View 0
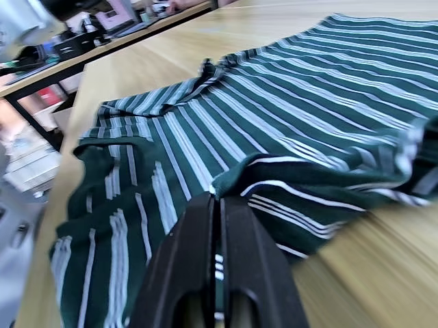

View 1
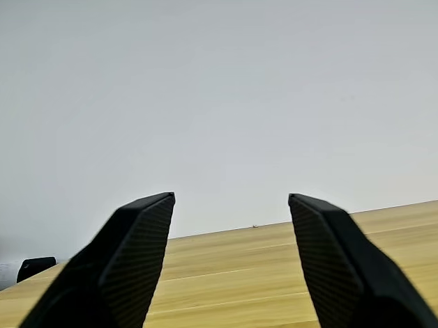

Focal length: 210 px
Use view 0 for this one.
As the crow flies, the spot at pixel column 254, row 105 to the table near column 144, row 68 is 39.5 cm.
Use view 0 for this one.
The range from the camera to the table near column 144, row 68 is 49.7 cm.
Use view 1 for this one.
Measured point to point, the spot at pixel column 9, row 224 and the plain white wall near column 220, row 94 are 93.9 cm apart.
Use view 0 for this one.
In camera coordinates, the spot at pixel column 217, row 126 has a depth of 21.5 cm.
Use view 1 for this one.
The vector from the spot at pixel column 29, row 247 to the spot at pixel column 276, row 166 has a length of 99.1 cm.
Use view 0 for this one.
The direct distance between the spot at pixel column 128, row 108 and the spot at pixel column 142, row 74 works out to 21.9 cm.
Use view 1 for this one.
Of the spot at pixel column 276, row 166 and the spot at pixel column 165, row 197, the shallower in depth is the spot at pixel column 165, row 197.
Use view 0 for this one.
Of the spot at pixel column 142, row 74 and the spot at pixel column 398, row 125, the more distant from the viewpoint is the spot at pixel column 142, row 74.
